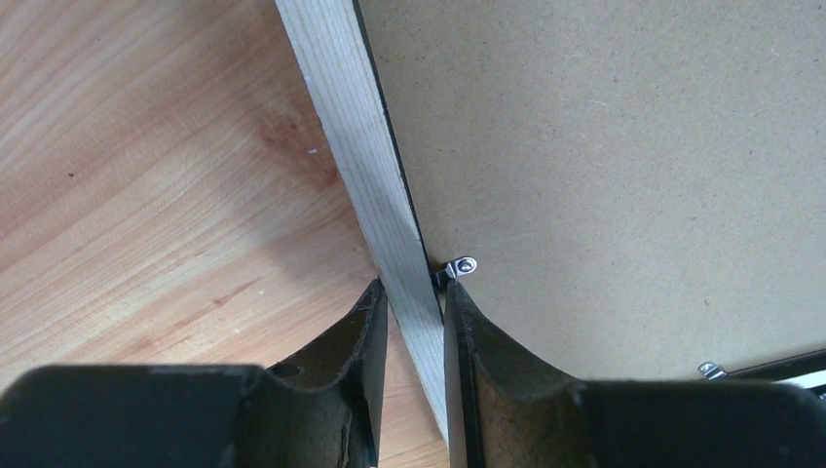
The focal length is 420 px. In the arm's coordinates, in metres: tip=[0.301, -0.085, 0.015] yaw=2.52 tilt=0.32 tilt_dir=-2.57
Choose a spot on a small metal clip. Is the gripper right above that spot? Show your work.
Small metal clip: pixel (460, 267)
Spot straight below the gripper: (416, 287)
Gap right in the image ≈ 0.017 m
Gap up in the image ≈ 0.004 m
Image right, in the arm's axes = (cos(yaw), sin(yaw)) = (cos(2.52), sin(2.52)) = (-0.813, 0.582)
Image up, in the arm's axes = (-sin(yaw), cos(yaw)) = (-0.582, -0.813)
Move = gap right × image right + gap up × image up = 0.017 × (-0.813, 0.582) + 0.004 × (-0.582, -0.813) = (-0.016, 0.007) m
Target = tip + move = (0.301, -0.085) + (-0.016, 0.007) = (0.285, -0.078) m
Length of the move = √((-0.016)² + 0.007²) = 0.017 m
Lined up (within 0.02 m)? 0.017 < 0.02, so yes
